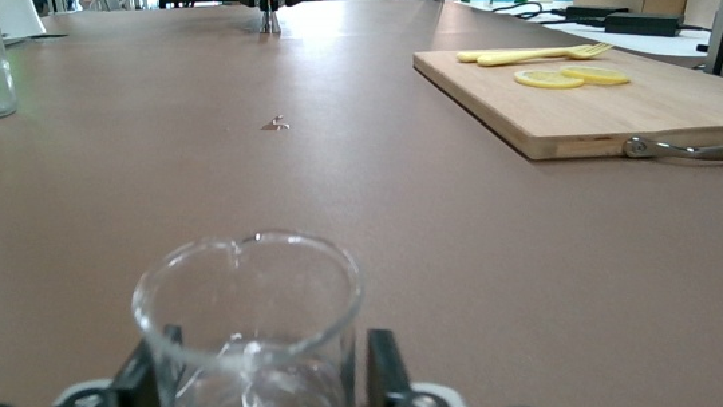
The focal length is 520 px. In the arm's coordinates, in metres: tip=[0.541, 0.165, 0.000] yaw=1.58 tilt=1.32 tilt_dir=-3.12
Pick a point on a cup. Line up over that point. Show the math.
Cup: at (244, 319)
Going straight down, the gripper lands at: (274, 352)
Error right in the image ≈ -0.011 m
Error up in the image ≈ 0.014 m
Image right, in the arm's axes = (cos(yaw), sin(yaw)) = (cos(1.58), sin(1.58)) = (-0.009, 1.000)
Image up, in the arm's axes = (-sin(yaw), cos(yaw)) = (-1.000, -0.009)
Move = error right × image right + error up × image up = -0.011 × (-0.009, 1.000) + 0.014 × (-1.000, -0.009) = (-0.014, -0.011) m
Goal = tip + move = (0.541, 0.165) + (-0.014, -0.011) = (0.527, 0.154) m
Distance to move = √((-0.014)² + (-0.011)²) = 0.018 m
Lined up to begin with (within 0.02 m)? 0.018 < 0.02, so yes
